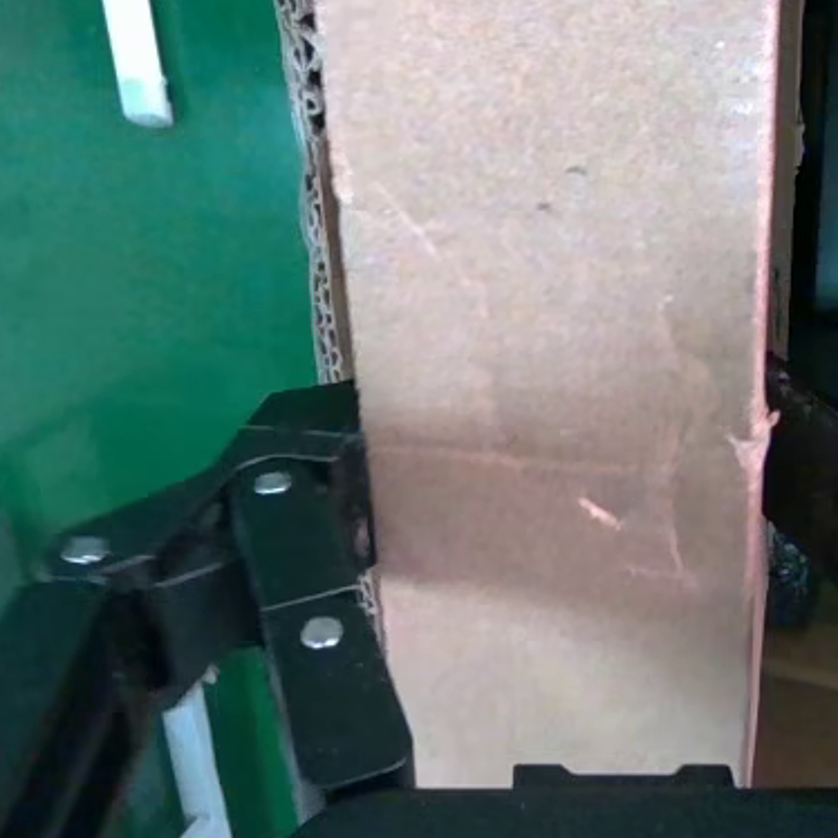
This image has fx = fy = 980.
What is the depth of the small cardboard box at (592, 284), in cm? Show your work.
Real span: about 5.5 cm
Edges: (346, 284), (767, 284)
Span in pixels = 767 - 346 = 421 px
Depth = focal length * real span / span in pixels = 980 * 5.5 / 421 = 12.8 cm
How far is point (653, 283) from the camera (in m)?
0.123
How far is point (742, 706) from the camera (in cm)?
13.8
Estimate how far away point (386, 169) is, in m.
0.126
